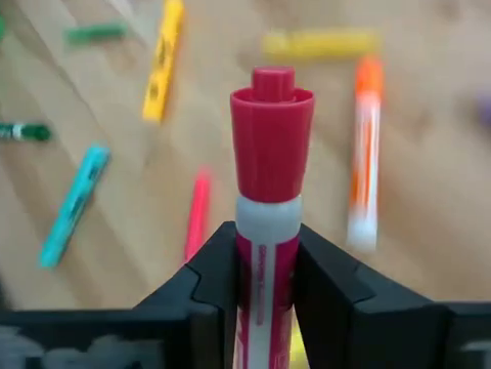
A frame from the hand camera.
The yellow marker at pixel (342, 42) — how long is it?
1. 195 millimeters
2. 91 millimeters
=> 2.
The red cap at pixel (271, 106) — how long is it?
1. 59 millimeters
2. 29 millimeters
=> 2.
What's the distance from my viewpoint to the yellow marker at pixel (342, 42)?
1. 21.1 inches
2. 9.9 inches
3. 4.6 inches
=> 2.
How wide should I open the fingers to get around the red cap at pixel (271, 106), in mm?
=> 17 millimeters
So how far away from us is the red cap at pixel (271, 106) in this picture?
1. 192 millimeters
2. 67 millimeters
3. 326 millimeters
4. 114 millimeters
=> 2.
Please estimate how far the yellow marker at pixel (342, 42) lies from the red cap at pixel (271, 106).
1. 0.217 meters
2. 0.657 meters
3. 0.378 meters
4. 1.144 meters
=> 1.
